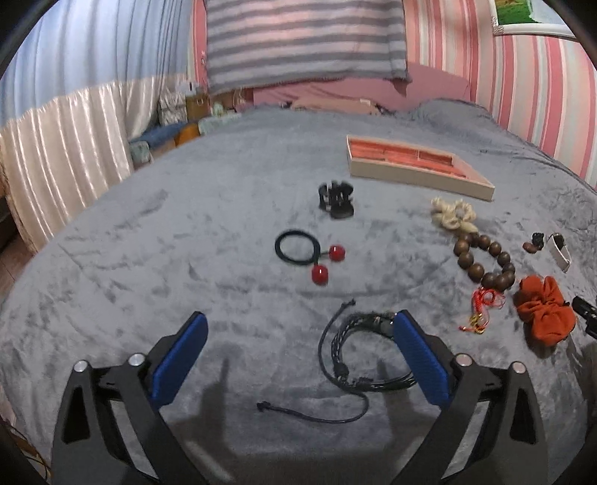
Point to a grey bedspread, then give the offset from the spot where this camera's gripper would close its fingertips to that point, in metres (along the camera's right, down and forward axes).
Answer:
(186,243), offset (-0.134, -0.037, 0.120)

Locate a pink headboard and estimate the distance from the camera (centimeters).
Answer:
(373,86), 151.3 centimeters

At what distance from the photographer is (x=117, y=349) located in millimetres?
132

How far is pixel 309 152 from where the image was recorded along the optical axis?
1.791ft

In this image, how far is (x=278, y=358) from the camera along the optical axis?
5.76 inches

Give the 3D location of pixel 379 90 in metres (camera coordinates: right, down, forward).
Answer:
(0.670, -1.291, 1.523)

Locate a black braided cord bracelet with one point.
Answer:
(358, 351)

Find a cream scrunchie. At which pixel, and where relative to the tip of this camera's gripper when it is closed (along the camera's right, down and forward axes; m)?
(453, 214), offset (0.201, -0.074, 0.120)

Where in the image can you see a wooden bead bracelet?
[485, 261]

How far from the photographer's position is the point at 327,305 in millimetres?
185

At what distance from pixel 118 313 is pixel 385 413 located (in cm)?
23.6

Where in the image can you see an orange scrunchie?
(543, 317)

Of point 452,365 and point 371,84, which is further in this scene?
point 371,84

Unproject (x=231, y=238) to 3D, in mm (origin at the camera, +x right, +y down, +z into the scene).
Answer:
(-78, -7, 258)

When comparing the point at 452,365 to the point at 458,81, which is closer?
the point at 452,365

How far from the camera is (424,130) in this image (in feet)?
3.440

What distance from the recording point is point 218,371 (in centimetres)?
13.5

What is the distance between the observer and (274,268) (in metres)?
0.221

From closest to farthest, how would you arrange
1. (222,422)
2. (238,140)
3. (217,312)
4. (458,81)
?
(222,422)
(217,312)
(238,140)
(458,81)

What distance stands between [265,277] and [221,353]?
85mm

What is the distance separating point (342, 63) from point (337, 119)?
93.1 centimetres

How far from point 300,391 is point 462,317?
0.498ft

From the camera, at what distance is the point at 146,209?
0.321 meters
